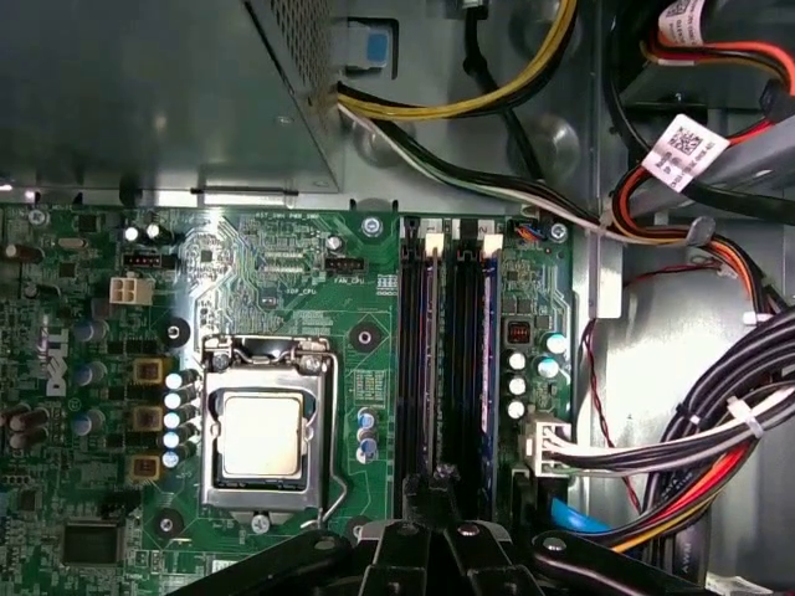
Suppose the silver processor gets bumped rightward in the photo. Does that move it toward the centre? yes
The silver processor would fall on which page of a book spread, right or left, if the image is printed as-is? left
